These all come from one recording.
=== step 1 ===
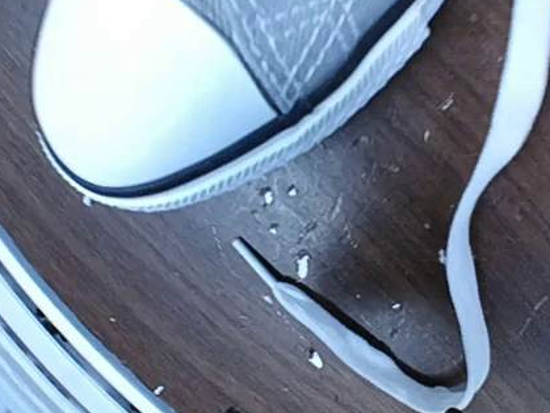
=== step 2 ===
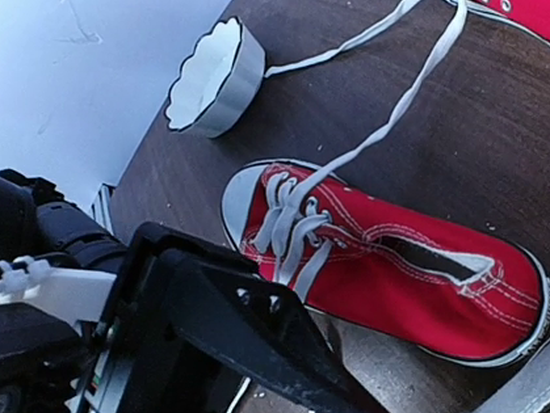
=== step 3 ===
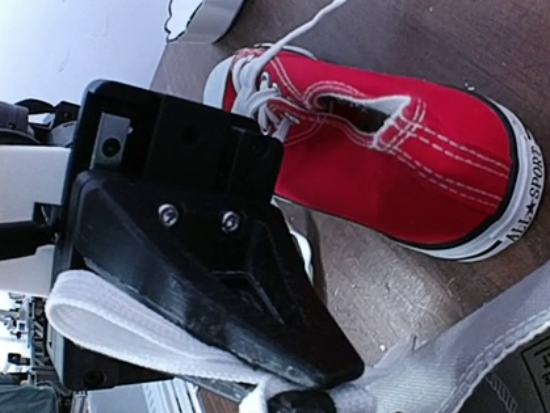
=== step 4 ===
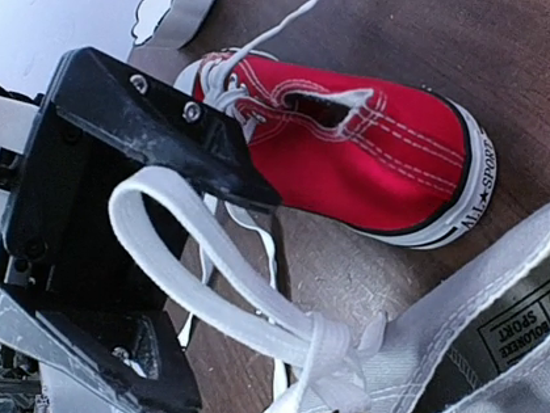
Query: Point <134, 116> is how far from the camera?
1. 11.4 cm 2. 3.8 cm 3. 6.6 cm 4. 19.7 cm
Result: 1.
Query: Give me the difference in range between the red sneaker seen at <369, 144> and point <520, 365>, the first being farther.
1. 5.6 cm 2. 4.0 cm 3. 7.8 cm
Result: 2.
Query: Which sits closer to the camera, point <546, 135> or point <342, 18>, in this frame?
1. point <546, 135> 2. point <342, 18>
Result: 1.
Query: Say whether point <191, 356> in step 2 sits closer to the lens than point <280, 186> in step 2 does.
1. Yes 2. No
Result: 1.
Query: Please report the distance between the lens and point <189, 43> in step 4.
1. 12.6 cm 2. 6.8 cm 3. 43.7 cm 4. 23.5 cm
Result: 3.
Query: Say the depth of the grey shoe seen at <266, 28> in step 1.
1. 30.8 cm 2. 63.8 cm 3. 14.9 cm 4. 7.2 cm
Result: 4.
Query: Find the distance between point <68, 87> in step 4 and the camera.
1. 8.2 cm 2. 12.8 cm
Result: 2.
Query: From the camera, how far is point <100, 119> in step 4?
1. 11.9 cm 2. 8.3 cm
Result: 1.
